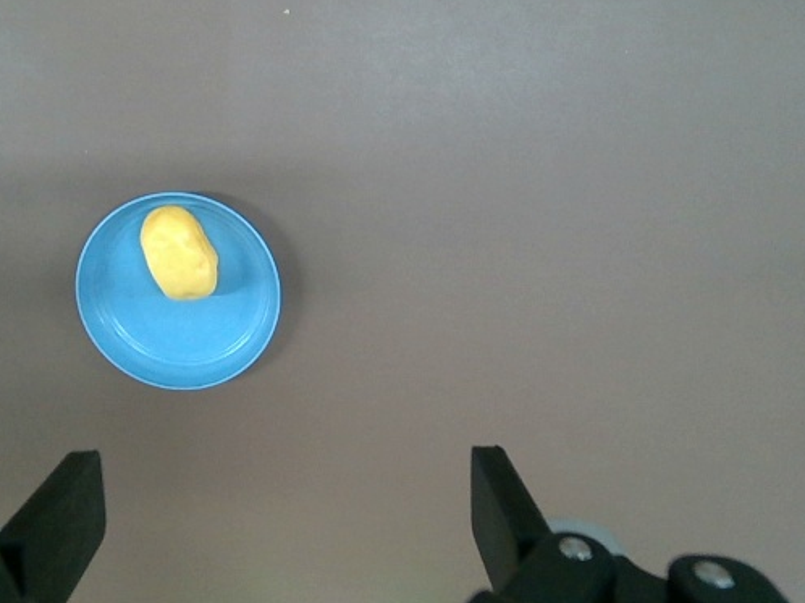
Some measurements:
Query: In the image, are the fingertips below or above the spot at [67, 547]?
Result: The fingertips appear above the spot at [67, 547] in the image.
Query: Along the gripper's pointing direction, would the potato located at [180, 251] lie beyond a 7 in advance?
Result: yep
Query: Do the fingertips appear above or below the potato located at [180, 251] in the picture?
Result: The fingertips appear below the potato located at [180, 251] in the picture.
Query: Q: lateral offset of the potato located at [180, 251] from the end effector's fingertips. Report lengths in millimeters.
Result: 118 mm to the left, more or less.
